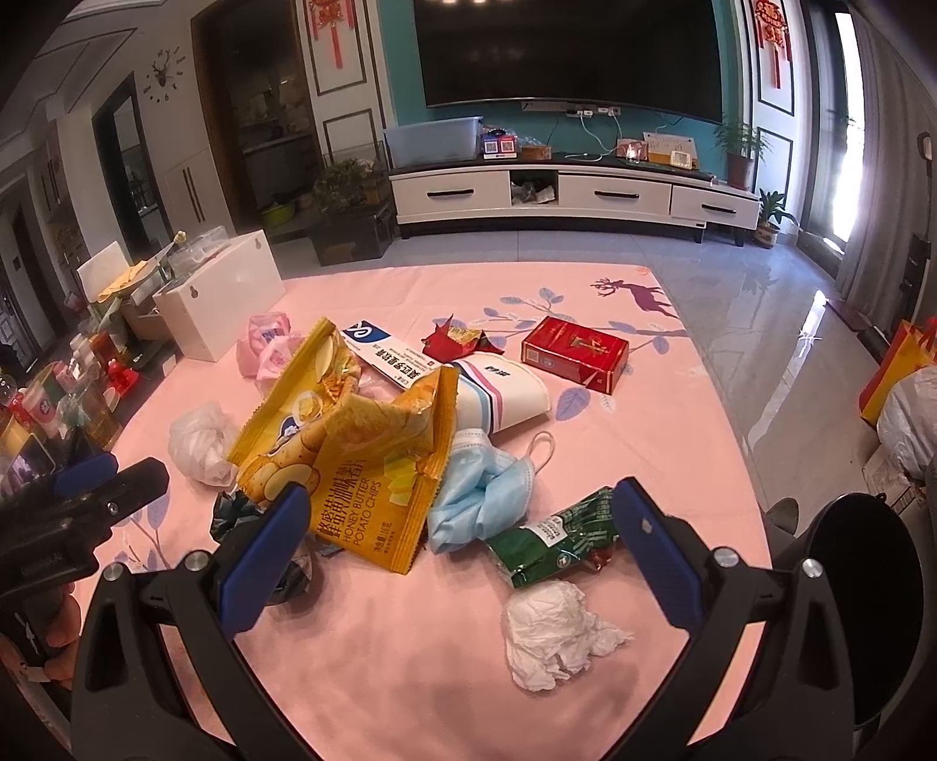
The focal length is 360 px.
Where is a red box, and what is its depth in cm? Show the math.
Position in the image: (577, 354)
Endpoints: (525, 338), (623, 369)
Span in pixels = sqrt((623 - 525)^2 + (369 - 338)^2) = 103 px
Real span ≈ 9.6 cm
Distance from the camera = focal length * real span / span in pixels = 360 * 9.6 / 103 = 33.6 cm
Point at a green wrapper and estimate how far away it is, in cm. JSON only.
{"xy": [557, 541], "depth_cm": 16.3}
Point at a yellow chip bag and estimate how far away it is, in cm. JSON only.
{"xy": [352, 456], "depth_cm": 18.9}
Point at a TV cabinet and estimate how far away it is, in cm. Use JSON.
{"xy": [563, 196], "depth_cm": 162.4}
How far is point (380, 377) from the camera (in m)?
0.36
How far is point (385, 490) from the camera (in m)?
0.20
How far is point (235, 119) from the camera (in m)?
1.85
